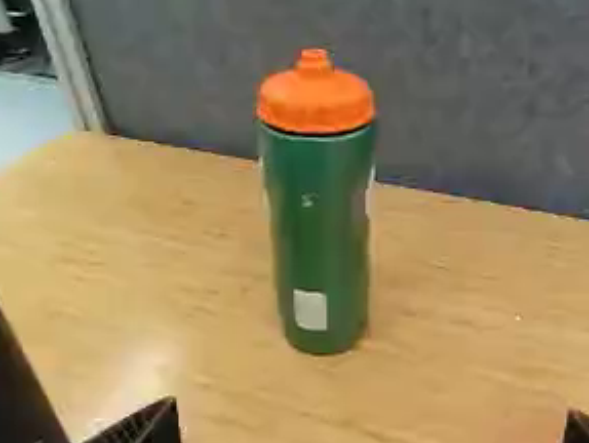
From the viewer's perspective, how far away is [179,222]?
579mm

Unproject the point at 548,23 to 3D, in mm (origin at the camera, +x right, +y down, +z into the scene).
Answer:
(256, -198, 500)

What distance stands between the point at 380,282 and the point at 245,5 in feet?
1.192

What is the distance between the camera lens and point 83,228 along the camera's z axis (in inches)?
22.67

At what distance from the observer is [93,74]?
0.760 m

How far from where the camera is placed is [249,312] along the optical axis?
447 mm

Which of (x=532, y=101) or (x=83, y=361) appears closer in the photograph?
(x=83, y=361)

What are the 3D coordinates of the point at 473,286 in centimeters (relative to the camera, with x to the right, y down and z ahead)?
(17.4, 6.2, 45.7)

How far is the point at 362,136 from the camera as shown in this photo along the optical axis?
1.009 ft

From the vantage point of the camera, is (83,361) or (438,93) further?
(438,93)

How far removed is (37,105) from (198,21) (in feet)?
8.639

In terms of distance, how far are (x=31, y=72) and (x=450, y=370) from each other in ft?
11.697

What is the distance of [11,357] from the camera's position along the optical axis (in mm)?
221

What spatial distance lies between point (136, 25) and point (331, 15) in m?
0.258

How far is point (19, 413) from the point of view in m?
0.224

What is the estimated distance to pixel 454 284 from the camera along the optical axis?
46.1 centimetres

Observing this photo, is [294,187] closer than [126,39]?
Yes

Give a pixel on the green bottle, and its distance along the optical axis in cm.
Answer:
(321, 236), 33.0 cm
